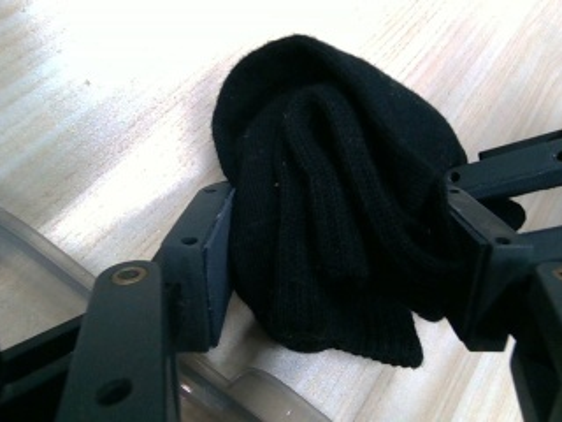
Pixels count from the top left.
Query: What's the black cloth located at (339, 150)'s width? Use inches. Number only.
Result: 1.9
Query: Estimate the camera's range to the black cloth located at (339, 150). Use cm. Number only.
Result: 8.4
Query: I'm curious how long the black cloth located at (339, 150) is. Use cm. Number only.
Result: 7.0
